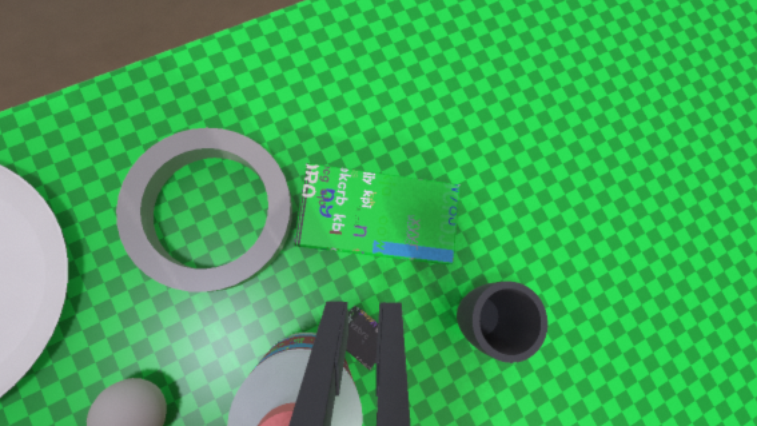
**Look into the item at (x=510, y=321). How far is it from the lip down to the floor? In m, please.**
0.054

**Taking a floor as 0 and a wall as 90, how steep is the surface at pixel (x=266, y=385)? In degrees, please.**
62

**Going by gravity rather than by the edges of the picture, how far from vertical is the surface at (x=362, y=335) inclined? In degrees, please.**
90

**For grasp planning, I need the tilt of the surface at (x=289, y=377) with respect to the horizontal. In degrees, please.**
61

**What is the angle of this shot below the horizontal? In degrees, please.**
79

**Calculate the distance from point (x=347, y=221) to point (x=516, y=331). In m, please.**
0.129

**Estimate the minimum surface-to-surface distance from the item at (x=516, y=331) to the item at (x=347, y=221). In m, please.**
0.021

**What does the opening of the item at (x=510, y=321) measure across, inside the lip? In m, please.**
0.037

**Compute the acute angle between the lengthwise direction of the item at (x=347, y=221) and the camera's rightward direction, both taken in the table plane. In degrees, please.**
7

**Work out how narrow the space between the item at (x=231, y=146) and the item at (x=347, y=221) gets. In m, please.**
0.005

